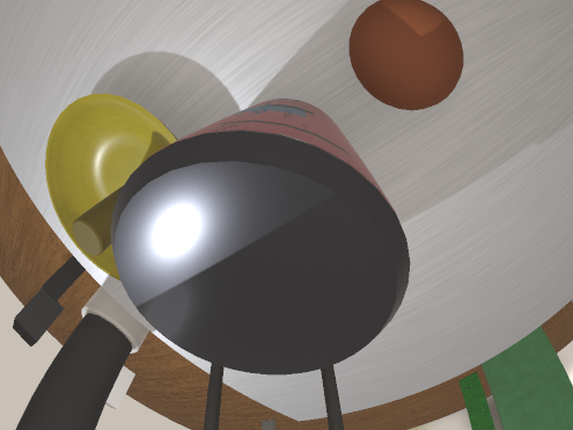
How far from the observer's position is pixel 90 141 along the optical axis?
141mm

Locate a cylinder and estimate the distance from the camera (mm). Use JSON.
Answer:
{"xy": [96, 226], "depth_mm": 106}

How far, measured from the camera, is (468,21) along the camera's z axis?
0.317 ft

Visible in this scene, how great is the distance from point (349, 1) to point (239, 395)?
111.08 inches

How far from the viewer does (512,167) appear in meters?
0.137

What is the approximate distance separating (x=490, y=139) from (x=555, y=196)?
110 mm

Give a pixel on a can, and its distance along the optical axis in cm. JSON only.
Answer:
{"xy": [262, 242], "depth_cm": 4.5}

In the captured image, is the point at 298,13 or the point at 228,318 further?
the point at 298,13

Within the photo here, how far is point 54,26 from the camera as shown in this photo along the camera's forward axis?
0.340ft

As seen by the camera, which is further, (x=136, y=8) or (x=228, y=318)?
(x=136, y=8)

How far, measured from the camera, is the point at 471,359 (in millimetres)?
257

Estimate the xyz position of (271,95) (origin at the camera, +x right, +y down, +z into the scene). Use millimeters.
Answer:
(-8, -66, 133)

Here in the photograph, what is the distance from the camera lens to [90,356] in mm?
188

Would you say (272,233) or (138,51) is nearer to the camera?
(272,233)

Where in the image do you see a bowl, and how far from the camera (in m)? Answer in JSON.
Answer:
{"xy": [98, 157], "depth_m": 0.152}

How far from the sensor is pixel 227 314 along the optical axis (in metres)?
0.056

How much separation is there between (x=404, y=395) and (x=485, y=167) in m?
0.355

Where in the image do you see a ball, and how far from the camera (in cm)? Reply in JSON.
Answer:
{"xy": [405, 52], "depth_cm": 7.3}

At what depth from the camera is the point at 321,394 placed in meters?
0.301

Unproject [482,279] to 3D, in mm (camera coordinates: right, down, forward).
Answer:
(180, 62, 186)

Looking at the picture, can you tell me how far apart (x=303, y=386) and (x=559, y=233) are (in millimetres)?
348
